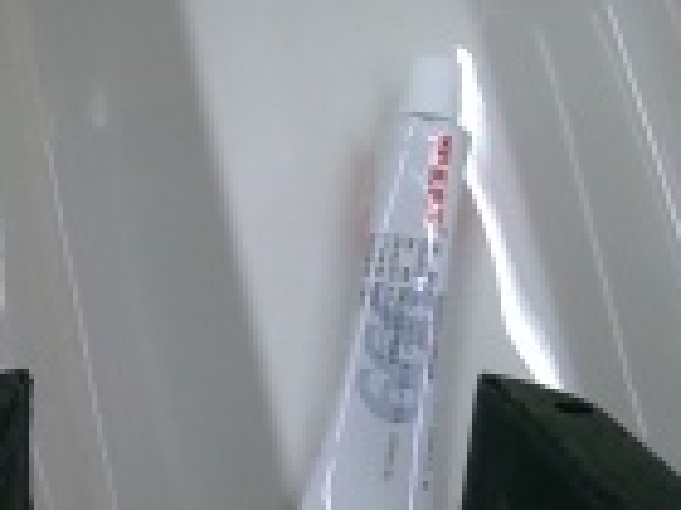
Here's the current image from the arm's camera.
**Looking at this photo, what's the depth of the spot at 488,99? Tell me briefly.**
Looks like 11.2 in.

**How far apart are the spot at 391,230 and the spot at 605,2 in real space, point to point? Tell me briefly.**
Around 3.4 in.

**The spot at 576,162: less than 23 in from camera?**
Yes.

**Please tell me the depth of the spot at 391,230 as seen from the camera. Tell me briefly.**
Roughly 10.2 in.

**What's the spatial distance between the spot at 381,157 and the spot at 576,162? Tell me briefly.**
Roughly 2.0 in.

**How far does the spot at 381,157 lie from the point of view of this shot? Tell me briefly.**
Somewhere near 10.6 in.

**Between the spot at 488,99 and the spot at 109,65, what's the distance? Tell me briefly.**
approx 3.8 in

